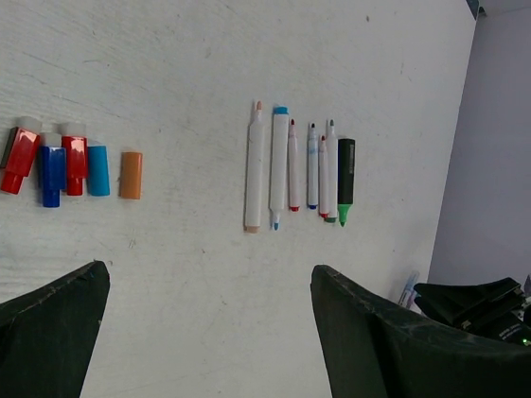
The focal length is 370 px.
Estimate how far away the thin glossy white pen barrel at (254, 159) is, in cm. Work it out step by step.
True size: about 11.0 cm
Edge pixels: (252, 233), (257, 104)
Size in the image = sqrt((257 - 252)^2 + (233 - 104)^2) = 129 px
Distance = focal length * true size / size in the image = 370 * 11.0 / 129 = 31.6 cm
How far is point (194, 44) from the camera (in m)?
0.266
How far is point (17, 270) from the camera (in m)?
0.209
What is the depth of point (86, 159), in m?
0.217
